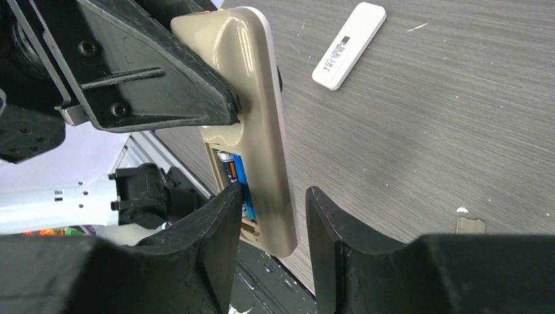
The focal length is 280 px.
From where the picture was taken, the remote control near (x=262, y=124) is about 12 centimeters away.
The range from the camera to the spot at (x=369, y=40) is 40 centimeters.
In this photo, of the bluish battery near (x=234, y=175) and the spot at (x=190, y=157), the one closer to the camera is the bluish battery near (x=234, y=175).
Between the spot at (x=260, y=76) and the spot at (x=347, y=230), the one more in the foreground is the spot at (x=347, y=230).
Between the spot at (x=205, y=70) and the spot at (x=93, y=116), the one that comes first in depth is the spot at (x=205, y=70).
